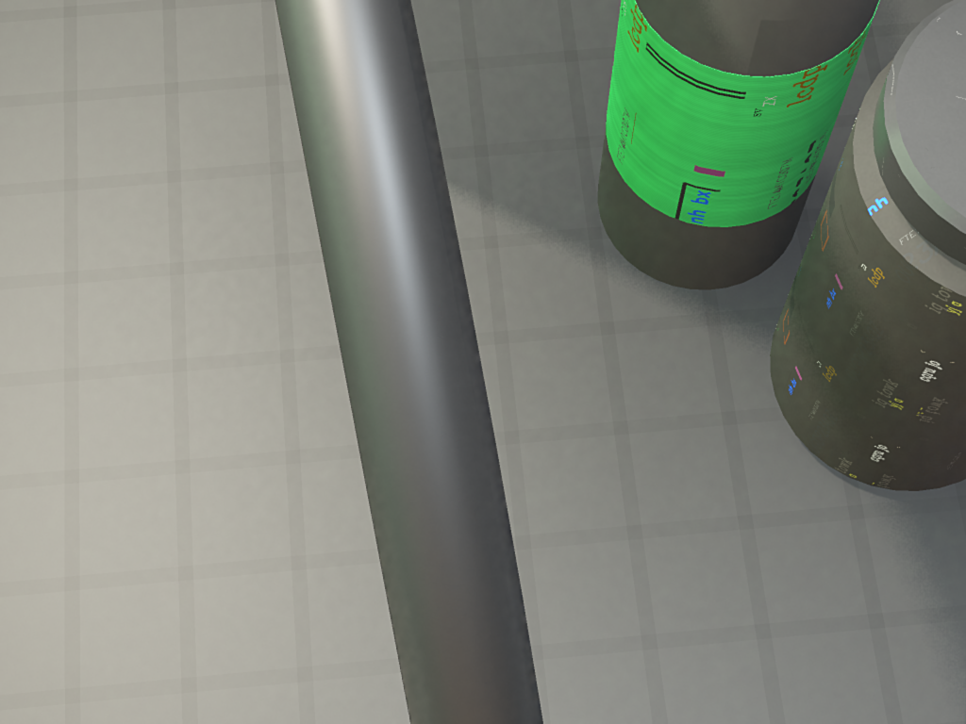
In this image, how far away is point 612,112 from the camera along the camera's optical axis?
460 millimetres

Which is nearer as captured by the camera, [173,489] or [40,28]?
[173,489]

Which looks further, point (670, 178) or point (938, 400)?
point (670, 178)

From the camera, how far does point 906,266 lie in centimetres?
37.0

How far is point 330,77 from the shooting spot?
7.04 inches

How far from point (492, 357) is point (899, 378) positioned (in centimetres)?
12.7

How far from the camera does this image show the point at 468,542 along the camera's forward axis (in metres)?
0.179

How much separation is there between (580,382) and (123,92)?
16.7 centimetres

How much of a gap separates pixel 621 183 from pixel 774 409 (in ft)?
0.254

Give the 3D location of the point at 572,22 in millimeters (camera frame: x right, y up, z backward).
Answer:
(28, 105, -539)

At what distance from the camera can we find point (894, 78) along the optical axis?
1.191 feet

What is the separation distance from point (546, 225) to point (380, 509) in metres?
0.337

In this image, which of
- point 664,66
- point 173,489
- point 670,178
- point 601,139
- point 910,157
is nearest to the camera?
point 910,157

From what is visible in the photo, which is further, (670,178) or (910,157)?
(670,178)

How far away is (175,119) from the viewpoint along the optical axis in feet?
1.724

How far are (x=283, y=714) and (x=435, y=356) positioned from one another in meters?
0.298

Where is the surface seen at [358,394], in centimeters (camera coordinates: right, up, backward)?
(-1.3, -0.3, -18.0)

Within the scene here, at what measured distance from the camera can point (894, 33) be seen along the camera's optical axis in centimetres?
53.7

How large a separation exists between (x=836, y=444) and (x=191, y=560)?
0.579ft

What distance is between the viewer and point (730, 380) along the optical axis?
49.3 centimetres

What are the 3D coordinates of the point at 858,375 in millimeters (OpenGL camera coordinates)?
(92, -3, -423)

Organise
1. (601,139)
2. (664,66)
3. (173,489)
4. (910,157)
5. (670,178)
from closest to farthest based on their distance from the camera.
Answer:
(910,157) < (664,66) < (670,178) < (173,489) < (601,139)

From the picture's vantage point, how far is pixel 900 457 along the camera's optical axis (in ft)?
1.481
